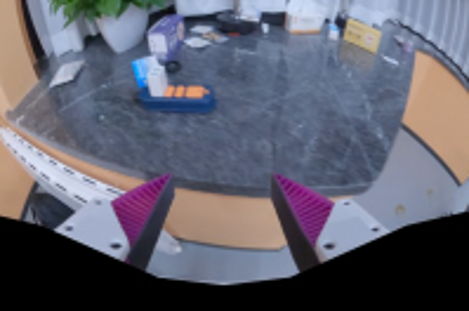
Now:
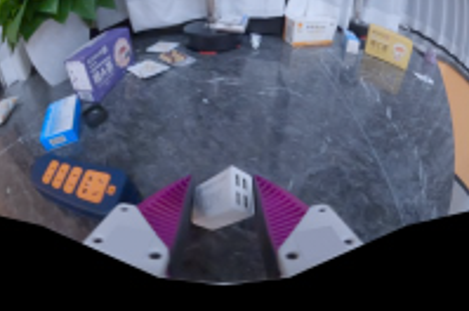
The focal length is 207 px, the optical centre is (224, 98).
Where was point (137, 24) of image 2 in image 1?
[182, 12]
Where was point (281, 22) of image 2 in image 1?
[283, 15]
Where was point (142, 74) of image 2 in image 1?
[195, 45]
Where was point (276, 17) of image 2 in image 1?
[280, 12]
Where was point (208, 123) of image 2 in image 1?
[243, 71]
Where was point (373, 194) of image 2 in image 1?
[330, 107]
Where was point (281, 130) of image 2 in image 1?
[281, 76]
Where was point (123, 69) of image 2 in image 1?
[180, 41]
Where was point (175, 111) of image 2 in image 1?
[223, 65]
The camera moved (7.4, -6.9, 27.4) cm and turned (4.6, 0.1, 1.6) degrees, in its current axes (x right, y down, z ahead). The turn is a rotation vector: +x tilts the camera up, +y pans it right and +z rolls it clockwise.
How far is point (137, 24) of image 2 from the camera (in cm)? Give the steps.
Same point in image 1: (182, 12)
Lens distortion: too large to triangulate
Estimated depth: about 56.6 cm
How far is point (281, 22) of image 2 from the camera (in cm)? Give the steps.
Same point in image 1: (283, 15)
Lens distortion: too large to triangulate
Estimated depth: about 58.5 cm
